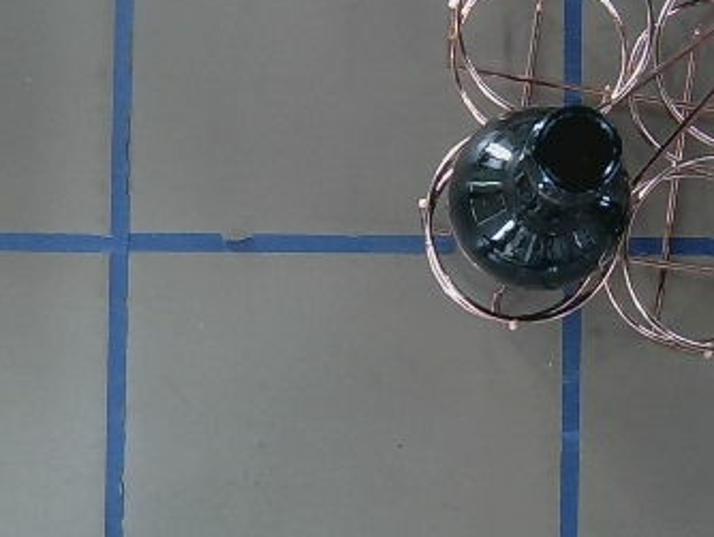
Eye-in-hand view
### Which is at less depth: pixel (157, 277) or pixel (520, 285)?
pixel (520, 285)

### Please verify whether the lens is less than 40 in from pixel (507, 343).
yes

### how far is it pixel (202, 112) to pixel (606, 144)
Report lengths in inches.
12.3 in

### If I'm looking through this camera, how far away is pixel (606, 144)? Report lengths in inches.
11.1 in

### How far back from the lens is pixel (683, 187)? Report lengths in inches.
20.6 in

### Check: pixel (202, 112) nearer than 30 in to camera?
yes

